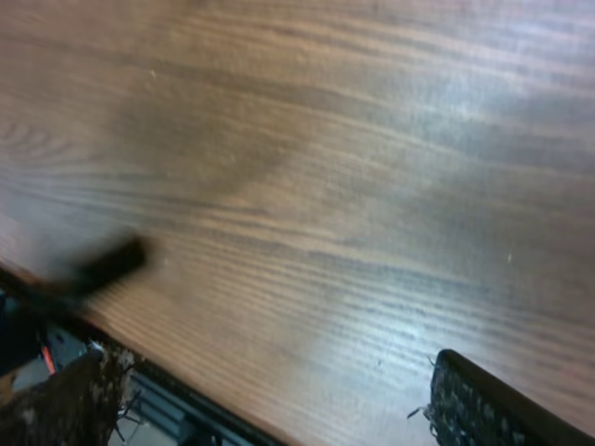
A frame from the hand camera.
What's the range from the camera to the spot at pixel [543, 356] in cm? Number only.
23.9
Q: distance between the spot at pixel [172, 223] and the spot at pixel [543, 356] in cm? Number only.
28.7
Determine whether the spot at pixel [251, 211] is located at a distance greater than 40 cm from the camera. (yes/no)
No
